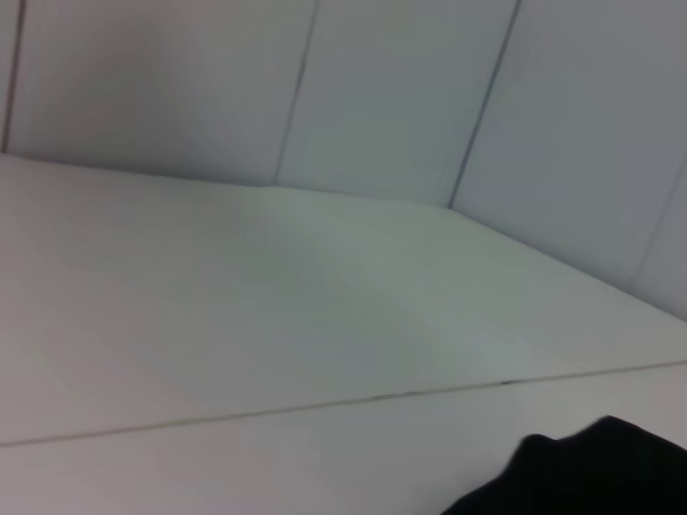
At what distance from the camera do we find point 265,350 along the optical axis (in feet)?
1.640

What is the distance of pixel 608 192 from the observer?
1052 mm

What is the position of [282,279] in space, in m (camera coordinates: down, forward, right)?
(0.018, 0.659, -0.054)

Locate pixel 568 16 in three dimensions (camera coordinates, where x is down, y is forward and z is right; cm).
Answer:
(-41.8, 112.4, 39.5)

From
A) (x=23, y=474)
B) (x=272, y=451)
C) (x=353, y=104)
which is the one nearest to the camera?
(x=23, y=474)

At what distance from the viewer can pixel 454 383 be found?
53.0 cm

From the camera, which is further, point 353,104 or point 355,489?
point 353,104

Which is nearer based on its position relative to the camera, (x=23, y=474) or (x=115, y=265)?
(x=23, y=474)

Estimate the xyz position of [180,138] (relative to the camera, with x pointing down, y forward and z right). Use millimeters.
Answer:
(-178, 951, -225)

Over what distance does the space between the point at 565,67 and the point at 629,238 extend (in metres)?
0.321

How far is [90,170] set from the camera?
876mm

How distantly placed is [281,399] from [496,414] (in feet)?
0.558

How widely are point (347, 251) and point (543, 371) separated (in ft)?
0.983

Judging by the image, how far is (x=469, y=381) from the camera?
1.778ft

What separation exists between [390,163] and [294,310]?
648 millimetres

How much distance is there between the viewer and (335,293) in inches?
26.03

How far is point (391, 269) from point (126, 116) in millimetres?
423

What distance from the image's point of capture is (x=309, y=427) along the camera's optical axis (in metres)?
0.413

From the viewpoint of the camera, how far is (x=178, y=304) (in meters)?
0.538

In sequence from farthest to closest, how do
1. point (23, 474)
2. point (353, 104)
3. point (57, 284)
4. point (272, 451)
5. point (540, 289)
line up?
point (353, 104), point (540, 289), point (57, 284), point (272, 451), point (23, 474)

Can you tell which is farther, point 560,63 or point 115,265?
point 560,63

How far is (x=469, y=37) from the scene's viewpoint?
1171mm

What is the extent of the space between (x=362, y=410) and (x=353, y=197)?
731mm
